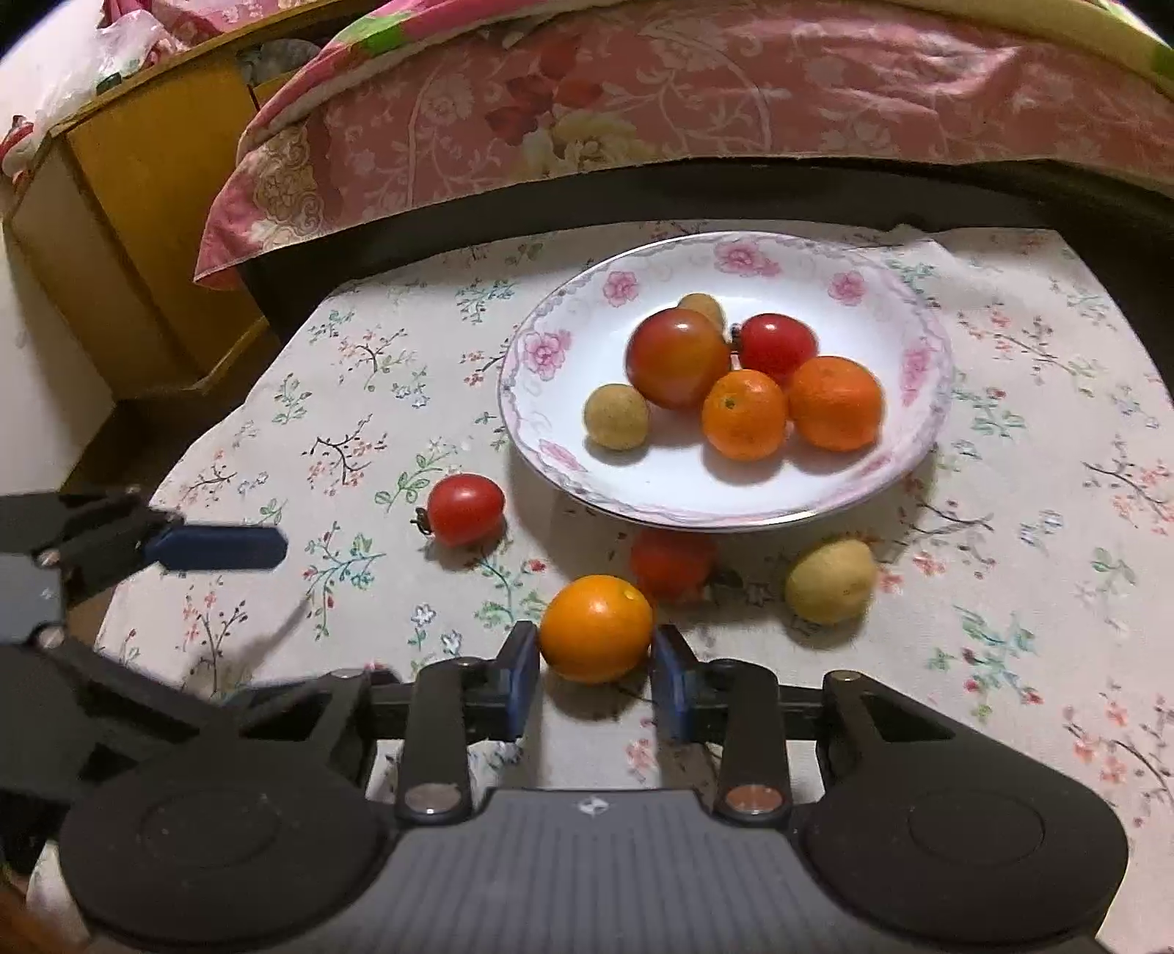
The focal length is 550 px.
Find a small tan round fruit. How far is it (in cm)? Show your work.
Pixel: (613, 412)
Edge pixels: (583, 417), (649, 417)
Apparent size = 649 - 583 = 66 px
Actual size ≈ 2.4 cm
Depth = focal length · actual size / apparent size = 550 · 2.4 / 66 = 20.0 cm
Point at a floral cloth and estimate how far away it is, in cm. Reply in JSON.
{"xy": [1021, 610], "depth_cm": 13.8}
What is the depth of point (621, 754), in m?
0.15
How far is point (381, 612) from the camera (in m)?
0.20
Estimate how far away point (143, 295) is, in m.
0.55
